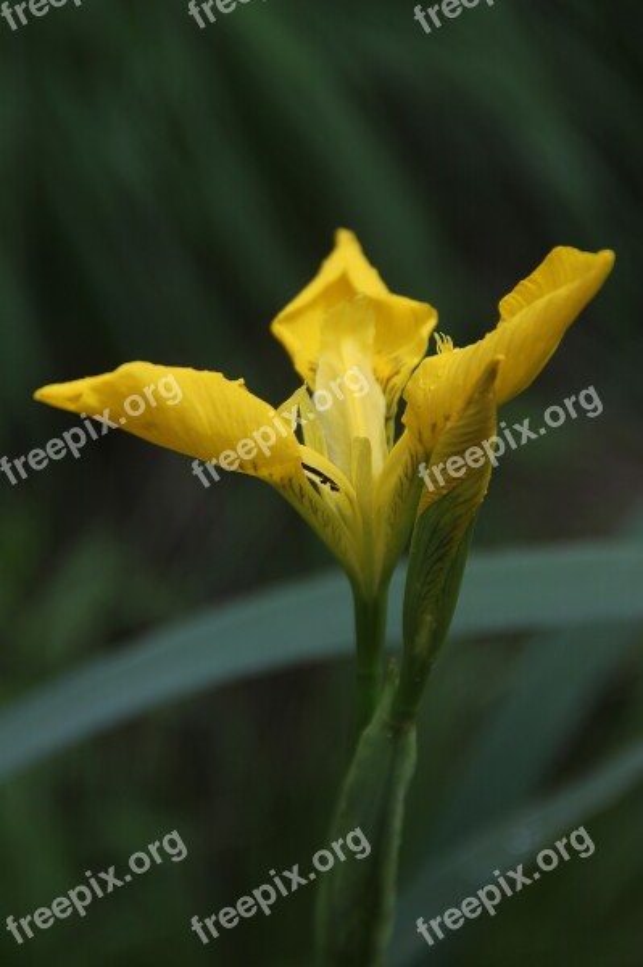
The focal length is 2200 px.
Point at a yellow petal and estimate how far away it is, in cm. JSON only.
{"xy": [187, 415], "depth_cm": 31.6}
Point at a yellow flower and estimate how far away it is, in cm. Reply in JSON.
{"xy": [340, 410], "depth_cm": 36.1}
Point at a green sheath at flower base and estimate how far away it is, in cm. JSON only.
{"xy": [445, 535], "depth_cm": 32.0}
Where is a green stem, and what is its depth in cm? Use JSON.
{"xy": [369, 653], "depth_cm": 33.6}
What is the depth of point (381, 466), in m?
0.351
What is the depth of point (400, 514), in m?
0.340
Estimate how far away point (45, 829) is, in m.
0.505
